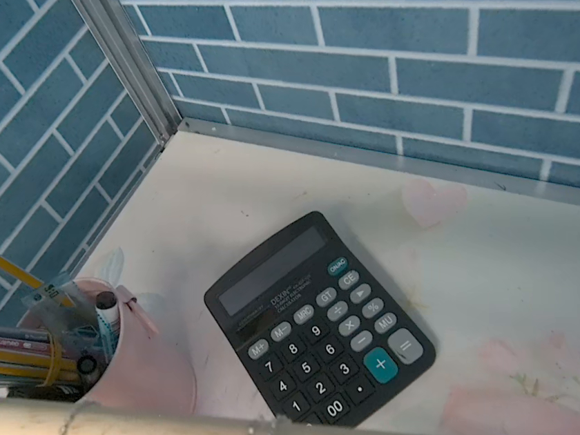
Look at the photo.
Query: Please tell me whether point (547,402) or point (172,340) is farther from the camera.
Result: Point (172,340)
Query: Please tell me whether point (329,358) or point (204,59) is farther from the camera.
Result: Point (204,59)
Query: Please tell me whether point (163,246) or point (421,382) is farther from the camera.
Result: Point (163,246)
Query: distance point (491,392) and point (172,340)
Result: Approximately 9.9 inches
Query: Tell me the distance from the camera to point (491,392).
Result: Approximately 12.7 inches
Query: Point (163,246) from point (329,358), distance?
Result: Approximately 8.5 inches
Query: How far apart, point to point, are point (421,382) and point (204,59)?
Result: Approximately 14.6 inches
